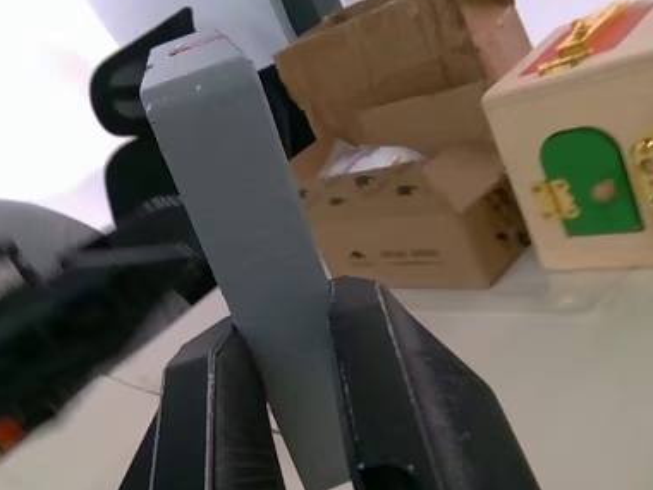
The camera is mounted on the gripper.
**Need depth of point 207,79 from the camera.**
About 8.7 cm

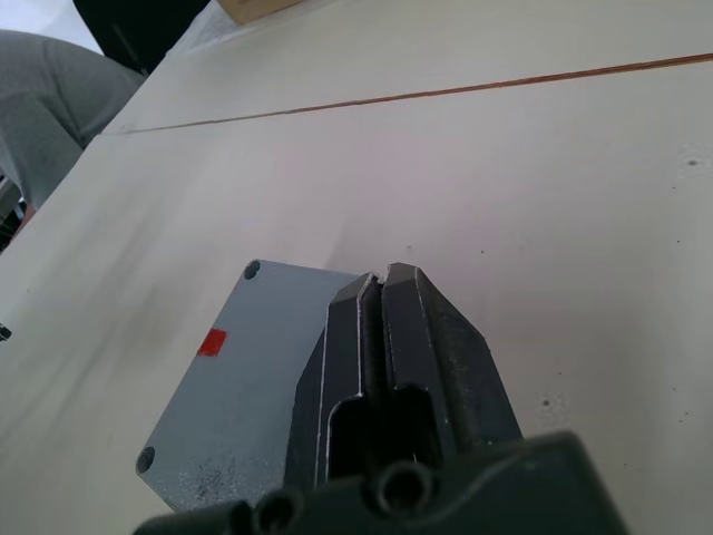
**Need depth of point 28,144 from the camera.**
About 82.1 cm

